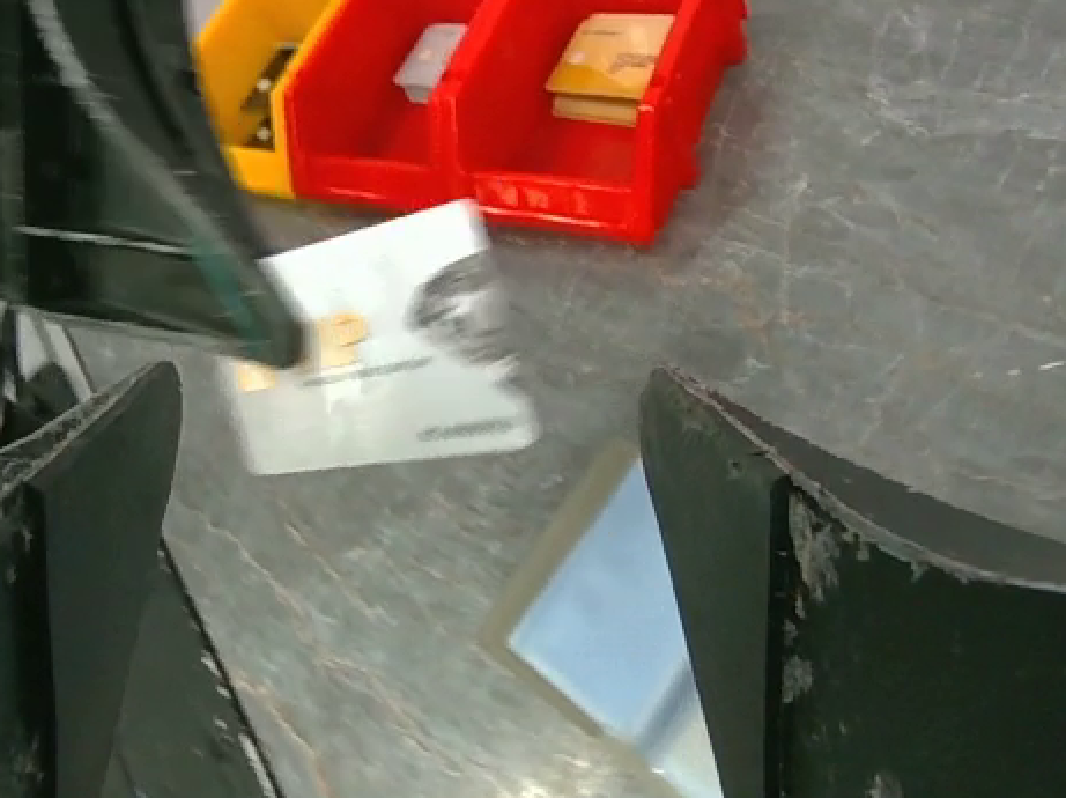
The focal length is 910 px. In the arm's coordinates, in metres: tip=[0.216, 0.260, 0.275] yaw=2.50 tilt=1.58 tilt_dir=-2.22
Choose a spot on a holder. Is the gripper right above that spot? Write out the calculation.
Holder: pixel (600, 614)
Spot straight below the gripper: (715, 733)
Gap right in the image: about -0.031 m
Gap up in the image: about 0.041 m
Image right, in the arm's axes = (cos(yaw), sin(yaw)) = (cos(2.50), sin(2.50)) = (-0.801, 0.598)
Image up, in the arm's axes = (-sin(yaw), cos(yaw)) = (-0.598, -0.801)
Move = gap right * image right + gap up * image up = -0.031 * (-0.801, 0.598) + 0.041 * (-0.598, -0.801) = (0.000, -0.051) m
New position = tip + move = (0.216, 0.260) + (0.000, -0.051) = (0.216, 0.209) m
Length of the move = sqrt(0.000^2 + (-0.051)^2) = 0.051 m
Lined up (within 0.02 m)? 0.051 >= 0.02, so no
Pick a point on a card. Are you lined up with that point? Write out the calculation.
Card: pixel (378, 343)
Spot straight below the gripper: (715, 733)
Gap right in the image: about -0.024 m
Gap up in the image: about 0.037 m
Image right, in the arm's axes = (cos(yaw), sin(yaw)) = (cos(2.50), sin(2.50)) = (-0.801, 0.598)
Image up, in the arm's axes = (-sin(yaw), cos(yaw)) = (-0.598, -0.801)
Move = gap right * image right + gap up * image up = -0.024 * (-0.801, 0.598) + 0.037 * (-0.598, -0.801) = (-0.003, -0.044) m
New position = tip + move = (0.216, 0.260) + (-0.003, -0.044) = (0.213, 0.216) m
Length of the move = sqrt((-0.003)^2 + (-0.044)^2) = 0.044 m
Lined up (within 0.02 m)? 0.044 >= 0.02, so no
